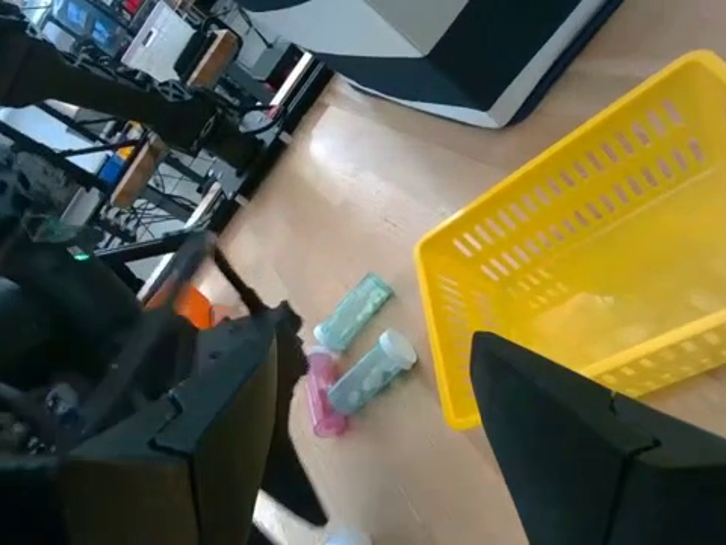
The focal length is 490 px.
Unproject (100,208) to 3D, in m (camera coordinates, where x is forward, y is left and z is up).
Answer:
(1.885, 1.045, 0.256)

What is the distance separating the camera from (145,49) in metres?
1.99

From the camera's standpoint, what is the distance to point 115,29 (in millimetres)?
2764

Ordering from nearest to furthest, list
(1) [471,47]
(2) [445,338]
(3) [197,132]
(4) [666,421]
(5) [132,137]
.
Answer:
(4) [666,421], (2) [445,338], (1) [471,47], (3) [197,132], (5) [132,137]

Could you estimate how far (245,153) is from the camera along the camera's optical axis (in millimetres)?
686

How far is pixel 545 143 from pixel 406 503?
9.35 inches

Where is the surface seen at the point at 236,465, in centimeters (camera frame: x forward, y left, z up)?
(7.5, 2.0, -3.0)

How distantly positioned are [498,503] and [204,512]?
205 mm

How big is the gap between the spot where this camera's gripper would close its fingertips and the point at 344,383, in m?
0.23

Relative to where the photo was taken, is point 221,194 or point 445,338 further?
point 221,194

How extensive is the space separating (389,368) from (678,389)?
0.506 ft

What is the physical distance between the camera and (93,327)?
208 millimetres

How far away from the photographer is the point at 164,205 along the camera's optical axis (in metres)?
1.87

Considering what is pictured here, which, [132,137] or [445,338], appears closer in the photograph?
[445,338]

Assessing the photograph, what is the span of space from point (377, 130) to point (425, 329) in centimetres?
25.8

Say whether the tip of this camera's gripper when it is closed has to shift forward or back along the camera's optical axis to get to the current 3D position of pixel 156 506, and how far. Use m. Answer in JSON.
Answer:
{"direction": "back", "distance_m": 0.061}

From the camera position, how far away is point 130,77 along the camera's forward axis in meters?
0.53

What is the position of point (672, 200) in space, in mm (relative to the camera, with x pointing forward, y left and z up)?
(244, -149, 35)

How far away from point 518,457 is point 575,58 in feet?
1.09

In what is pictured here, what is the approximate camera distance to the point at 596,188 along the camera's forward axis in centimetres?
24.9

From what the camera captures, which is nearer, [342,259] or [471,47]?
[471,47]

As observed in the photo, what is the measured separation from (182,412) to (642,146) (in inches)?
9.43

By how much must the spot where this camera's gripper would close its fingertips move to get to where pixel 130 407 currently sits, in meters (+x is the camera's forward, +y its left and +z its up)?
(0.091, 0.101, -0.039)

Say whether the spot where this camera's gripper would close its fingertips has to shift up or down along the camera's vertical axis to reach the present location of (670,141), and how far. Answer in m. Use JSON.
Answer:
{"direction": "up", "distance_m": 0.078}

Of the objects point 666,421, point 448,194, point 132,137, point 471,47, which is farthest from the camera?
point 132,137

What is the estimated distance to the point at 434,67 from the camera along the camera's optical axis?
1.002 ft

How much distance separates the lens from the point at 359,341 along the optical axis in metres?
0.36
